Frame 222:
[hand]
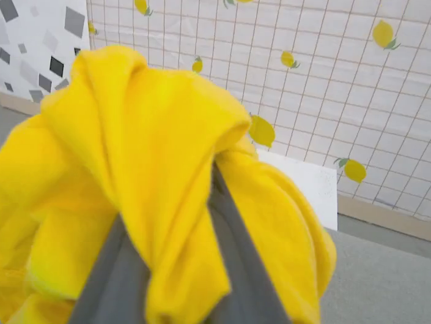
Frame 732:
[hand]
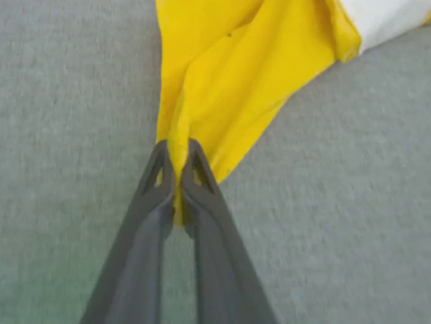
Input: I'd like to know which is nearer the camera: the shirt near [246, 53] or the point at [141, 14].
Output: shirt near [246, 53]
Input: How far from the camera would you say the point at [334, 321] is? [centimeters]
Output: 12.3
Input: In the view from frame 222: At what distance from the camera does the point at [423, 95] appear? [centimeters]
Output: 72.2
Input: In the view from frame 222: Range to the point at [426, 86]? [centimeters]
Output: 71.1
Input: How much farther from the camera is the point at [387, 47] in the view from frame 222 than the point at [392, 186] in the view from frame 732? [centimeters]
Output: 54.2
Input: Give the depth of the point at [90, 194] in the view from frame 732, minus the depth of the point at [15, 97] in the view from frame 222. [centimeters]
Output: -99.8
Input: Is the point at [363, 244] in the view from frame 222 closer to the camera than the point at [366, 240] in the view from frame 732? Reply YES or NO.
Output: NO
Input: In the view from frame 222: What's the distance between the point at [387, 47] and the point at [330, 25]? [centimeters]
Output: 12.7
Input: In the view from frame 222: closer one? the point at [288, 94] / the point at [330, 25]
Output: point at [330, 25]
